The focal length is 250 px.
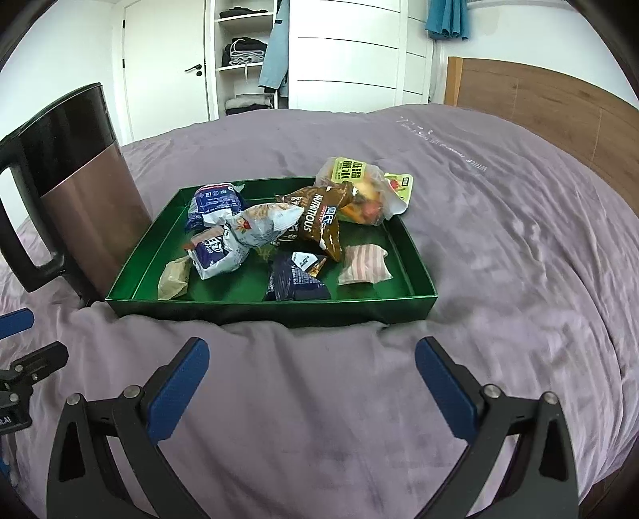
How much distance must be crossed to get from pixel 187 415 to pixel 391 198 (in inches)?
10.56

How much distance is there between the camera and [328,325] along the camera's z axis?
187 millimetres

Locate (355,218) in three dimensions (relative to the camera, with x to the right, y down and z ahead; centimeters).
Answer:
(5.1, -5.7, 28.1)

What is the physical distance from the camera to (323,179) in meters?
0.271

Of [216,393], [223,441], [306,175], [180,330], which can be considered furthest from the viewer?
[306,175]

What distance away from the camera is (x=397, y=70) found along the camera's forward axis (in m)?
1.105

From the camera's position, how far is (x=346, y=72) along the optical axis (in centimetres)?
112.1

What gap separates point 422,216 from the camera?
279 millimetres

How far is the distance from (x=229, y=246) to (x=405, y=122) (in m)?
0.838

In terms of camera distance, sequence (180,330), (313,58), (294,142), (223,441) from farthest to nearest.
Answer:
(313,58) > (294,142) > (180,330) > (223,441)

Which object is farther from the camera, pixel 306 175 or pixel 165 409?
pixel 306 175

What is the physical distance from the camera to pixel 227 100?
1335 mm

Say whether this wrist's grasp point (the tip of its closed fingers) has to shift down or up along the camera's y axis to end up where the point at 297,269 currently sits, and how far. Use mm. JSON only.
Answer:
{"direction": "up", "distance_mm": 35}

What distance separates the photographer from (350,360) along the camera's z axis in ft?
0.497

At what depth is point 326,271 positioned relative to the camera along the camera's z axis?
237 millimetres

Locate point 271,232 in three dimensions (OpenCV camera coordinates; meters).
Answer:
(-0.035, -0.030, 0.209)

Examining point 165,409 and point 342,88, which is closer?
point 165,409

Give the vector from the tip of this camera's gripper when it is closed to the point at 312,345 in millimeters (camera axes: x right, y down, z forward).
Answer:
(-1, 15, 28)

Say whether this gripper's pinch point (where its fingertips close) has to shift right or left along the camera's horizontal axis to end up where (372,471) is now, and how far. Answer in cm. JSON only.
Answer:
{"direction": "right", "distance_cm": 3.3}

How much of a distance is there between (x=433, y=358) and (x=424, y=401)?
0.068m

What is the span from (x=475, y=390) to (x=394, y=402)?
81mm

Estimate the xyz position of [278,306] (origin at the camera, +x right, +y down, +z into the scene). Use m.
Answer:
(-0.024, 0.028, 0.176)

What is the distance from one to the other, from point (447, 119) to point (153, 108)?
2235mm

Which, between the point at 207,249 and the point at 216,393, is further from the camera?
the point at 207,249

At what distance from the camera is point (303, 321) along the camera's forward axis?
18.4 centimetres

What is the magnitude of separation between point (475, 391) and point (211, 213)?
298mm

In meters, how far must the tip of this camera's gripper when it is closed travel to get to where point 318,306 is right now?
0.049
